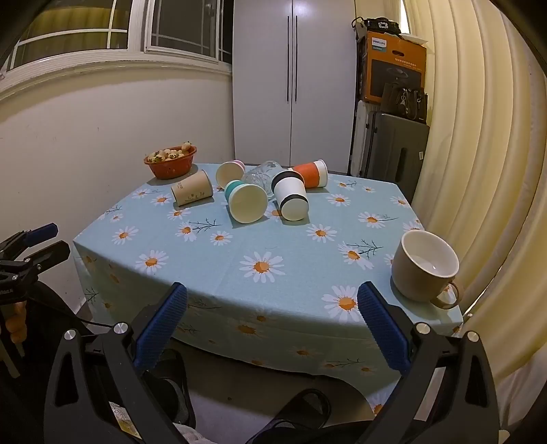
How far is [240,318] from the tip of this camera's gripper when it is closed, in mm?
170

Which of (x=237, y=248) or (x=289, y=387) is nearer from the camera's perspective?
(x=237, y=248)

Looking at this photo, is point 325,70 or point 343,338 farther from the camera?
point 325,70

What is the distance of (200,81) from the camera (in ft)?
3.57

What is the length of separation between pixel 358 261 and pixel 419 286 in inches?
4.55

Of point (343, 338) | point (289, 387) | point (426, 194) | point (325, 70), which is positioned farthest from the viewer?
point (325, 70)

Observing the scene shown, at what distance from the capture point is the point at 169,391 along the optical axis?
13.77 inches

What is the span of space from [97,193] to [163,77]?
2.239ft

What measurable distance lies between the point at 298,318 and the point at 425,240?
22.4 cm

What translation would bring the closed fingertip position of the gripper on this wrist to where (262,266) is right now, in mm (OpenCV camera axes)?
(-14, 22, 180)

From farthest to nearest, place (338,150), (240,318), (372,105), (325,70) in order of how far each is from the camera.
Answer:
(338,150) > (325,70) > (372,105) > (240,318)

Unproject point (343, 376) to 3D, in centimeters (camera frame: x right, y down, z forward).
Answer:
(14.3, 29.3, 31.7)

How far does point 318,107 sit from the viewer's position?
4.711 ft

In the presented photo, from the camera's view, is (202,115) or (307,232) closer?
(307,232)

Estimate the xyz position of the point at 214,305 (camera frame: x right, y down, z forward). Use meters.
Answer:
(-0.078, 0.108, 0.267)

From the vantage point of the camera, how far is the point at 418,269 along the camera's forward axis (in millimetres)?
203

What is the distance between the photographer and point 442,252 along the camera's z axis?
23.4 centimetres

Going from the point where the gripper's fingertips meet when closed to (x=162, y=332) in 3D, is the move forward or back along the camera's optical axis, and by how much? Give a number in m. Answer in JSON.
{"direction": "back", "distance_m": 0.053}

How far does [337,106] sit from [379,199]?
127.9cm

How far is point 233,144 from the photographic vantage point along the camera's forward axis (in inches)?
71.42

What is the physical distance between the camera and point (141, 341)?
0.06 meters

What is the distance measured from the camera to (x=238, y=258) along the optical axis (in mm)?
323

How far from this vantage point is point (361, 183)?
1.879 feet

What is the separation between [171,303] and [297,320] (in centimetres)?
19.0

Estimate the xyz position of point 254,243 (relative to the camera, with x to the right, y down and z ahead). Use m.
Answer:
(-0.027, 0.027, 0.354)

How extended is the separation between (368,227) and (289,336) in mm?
260

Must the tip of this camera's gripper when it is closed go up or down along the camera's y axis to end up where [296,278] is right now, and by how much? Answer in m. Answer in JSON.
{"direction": "down", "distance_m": 0.036}
